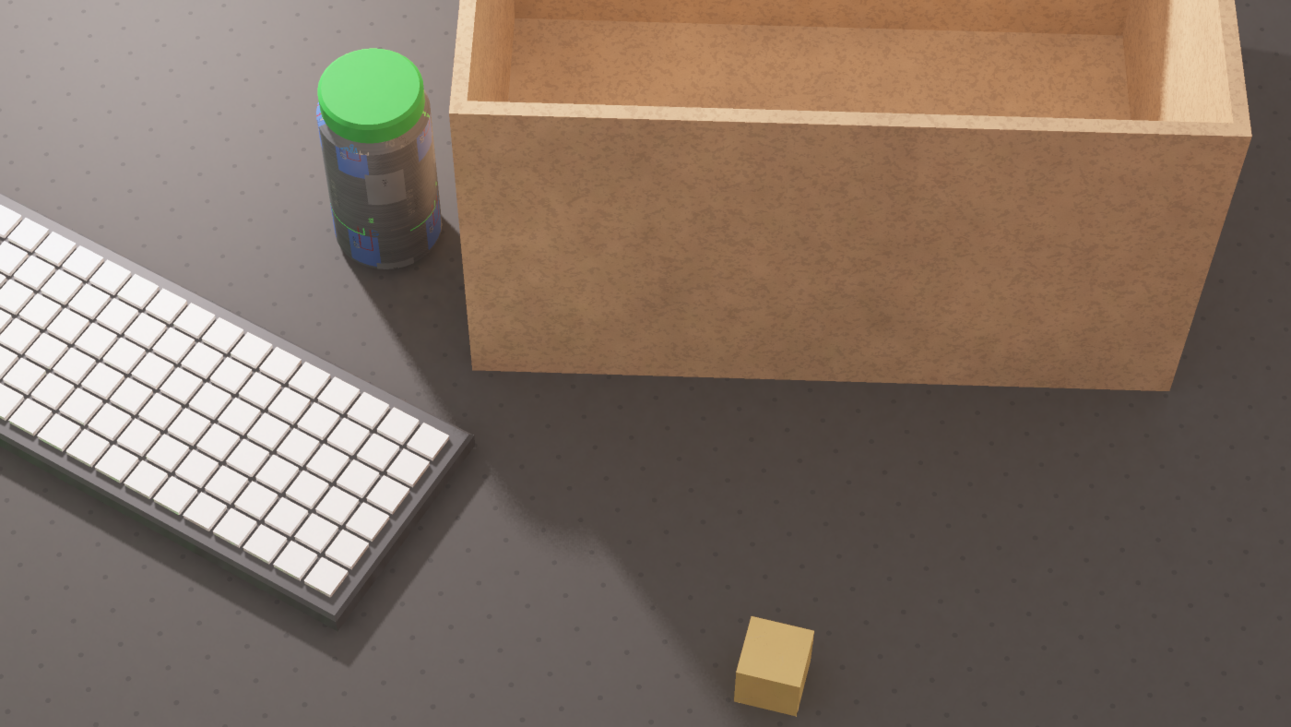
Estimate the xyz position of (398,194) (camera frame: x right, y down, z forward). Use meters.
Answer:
(-0.133, -0.091, 1.369)

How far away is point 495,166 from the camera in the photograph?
124.2 cm

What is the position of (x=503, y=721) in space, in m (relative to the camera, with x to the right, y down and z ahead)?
(-0.071, 0.179, 1.275)

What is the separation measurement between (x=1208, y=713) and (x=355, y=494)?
17.72 inches

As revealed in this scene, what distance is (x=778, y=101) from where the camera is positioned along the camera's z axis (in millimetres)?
1495

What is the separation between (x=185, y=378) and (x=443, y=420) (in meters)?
0.14

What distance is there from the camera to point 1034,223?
1.27 metres

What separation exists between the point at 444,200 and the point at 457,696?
1.029 ft

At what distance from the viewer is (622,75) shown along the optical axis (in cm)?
150.5

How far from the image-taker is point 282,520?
1.32 m

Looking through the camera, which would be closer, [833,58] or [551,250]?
[551,250]

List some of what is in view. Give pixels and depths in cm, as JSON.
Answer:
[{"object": "jar", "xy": [379, 158], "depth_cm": 134.0}]

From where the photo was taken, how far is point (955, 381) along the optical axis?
1.39 m

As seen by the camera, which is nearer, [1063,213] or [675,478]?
[1063,213]

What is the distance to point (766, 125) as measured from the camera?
1.21m

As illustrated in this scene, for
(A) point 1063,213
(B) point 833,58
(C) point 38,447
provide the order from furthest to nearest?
1. (B) point 833,58
2. (C) point 38,447
3. (A) point 1063,213

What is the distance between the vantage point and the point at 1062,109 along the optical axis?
1.49 metres

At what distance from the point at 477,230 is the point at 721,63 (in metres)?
0.28
